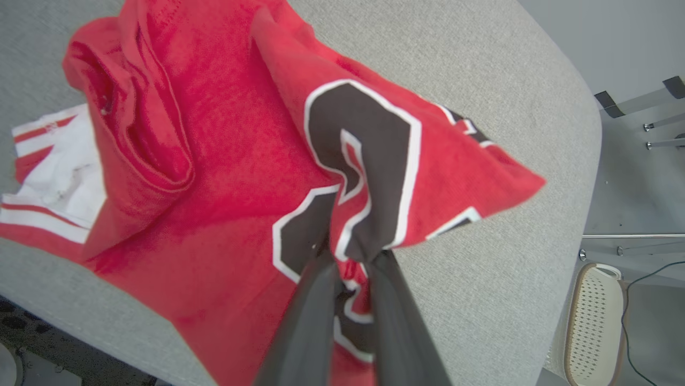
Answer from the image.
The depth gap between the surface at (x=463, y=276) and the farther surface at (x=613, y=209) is 786 millimetres.
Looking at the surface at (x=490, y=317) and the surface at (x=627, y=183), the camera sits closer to the surface at (x=490, y=317).
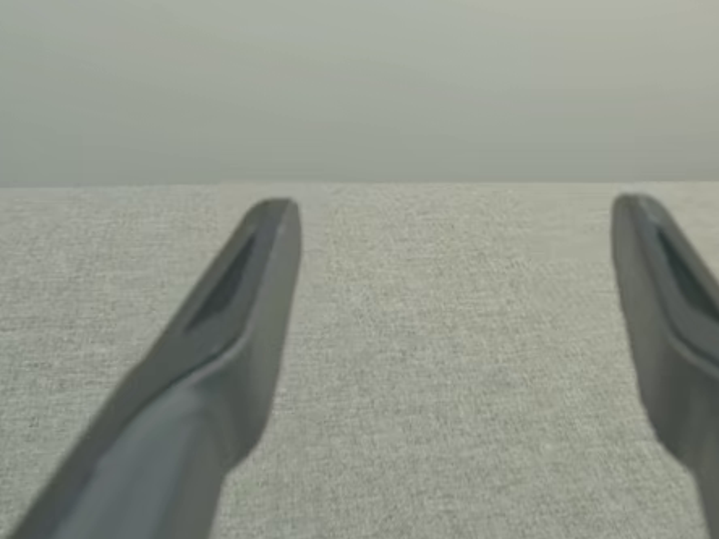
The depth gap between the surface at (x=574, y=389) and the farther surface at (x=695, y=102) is 353 millimetres.
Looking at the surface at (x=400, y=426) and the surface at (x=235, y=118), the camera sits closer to the surface at (x=400, y=426).
